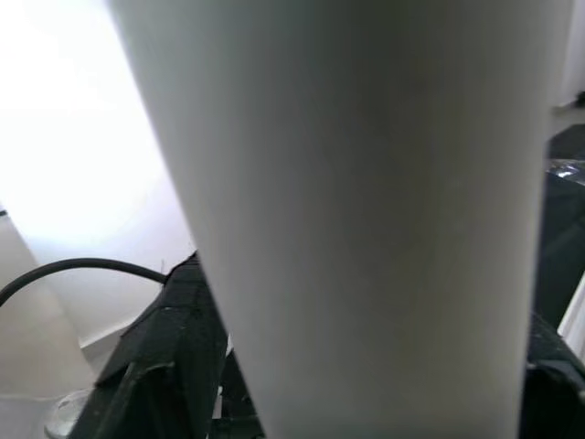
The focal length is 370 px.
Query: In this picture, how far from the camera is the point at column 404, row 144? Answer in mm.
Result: Estimated at 43 millimetres.
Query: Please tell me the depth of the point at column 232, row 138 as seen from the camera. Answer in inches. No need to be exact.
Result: 2 inches.
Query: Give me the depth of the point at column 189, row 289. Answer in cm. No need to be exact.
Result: Its depth is about 7 centimetres.
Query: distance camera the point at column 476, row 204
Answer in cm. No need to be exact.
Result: It's 5 centimetres away.
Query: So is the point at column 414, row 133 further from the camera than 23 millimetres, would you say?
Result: Yes.
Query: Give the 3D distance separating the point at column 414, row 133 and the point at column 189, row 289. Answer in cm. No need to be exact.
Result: It's about 5 centimetres.
